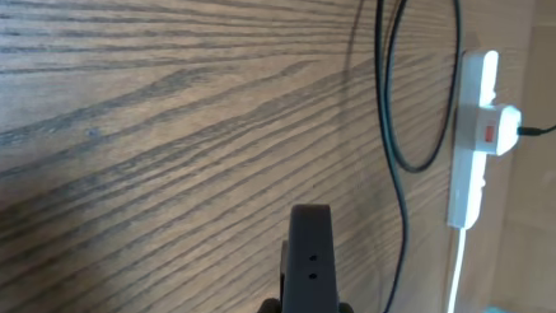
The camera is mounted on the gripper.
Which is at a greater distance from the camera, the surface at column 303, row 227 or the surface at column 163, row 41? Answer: surface at column 163, row 41
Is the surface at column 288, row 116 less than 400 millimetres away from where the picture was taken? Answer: Yep
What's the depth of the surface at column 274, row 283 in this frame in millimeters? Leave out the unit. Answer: 233
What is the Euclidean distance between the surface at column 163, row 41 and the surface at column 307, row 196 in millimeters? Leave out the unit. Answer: 125
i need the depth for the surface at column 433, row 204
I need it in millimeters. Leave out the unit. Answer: 433
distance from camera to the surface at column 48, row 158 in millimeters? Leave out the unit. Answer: 133
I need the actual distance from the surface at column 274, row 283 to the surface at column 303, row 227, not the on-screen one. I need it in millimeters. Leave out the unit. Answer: 174
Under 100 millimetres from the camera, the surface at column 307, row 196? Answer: Nope
